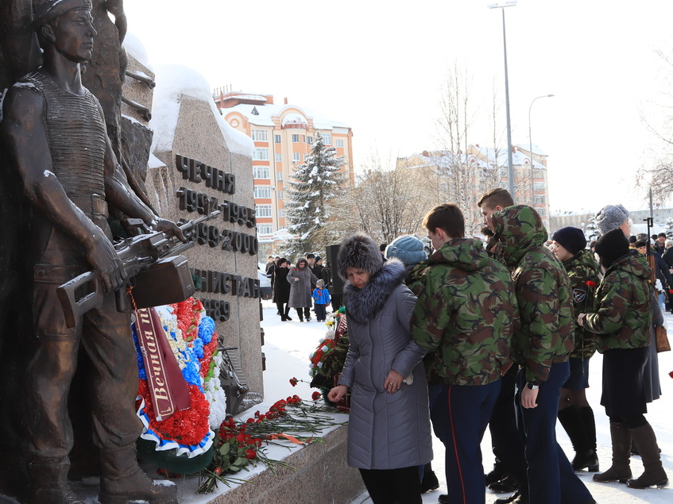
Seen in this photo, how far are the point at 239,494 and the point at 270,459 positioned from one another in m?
0.50

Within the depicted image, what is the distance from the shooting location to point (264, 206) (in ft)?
236

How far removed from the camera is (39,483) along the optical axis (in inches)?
134

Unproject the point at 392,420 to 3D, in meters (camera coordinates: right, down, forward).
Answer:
(0.34, 1.01, 4.52)

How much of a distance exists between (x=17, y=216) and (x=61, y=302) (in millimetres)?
816

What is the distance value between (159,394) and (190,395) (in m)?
0.24

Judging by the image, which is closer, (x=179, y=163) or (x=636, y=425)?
(x=636, y=425)

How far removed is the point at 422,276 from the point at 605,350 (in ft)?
6.32

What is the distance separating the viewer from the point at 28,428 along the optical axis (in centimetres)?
339

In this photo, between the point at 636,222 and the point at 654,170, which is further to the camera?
the point at 636,222

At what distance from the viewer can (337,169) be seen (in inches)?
1763

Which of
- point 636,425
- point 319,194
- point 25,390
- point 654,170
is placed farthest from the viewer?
point 319,194

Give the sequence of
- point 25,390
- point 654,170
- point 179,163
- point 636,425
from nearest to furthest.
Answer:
point 25,390 < point 636,425 < point 179,163 < point 654,170

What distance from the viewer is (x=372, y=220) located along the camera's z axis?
3796 cm

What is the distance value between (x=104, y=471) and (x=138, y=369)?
0.62m

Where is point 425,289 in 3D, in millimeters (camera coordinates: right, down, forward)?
(501, 210, 4259)

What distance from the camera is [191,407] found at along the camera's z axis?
4308 mm

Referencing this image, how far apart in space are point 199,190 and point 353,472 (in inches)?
120

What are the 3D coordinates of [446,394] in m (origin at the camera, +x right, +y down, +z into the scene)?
(0.62, 0.80, 4.24)

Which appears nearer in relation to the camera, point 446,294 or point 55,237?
point 55,237

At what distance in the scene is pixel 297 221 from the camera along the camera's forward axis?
44.7m

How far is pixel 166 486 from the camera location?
3.77m

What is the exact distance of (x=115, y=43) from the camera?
4.63m
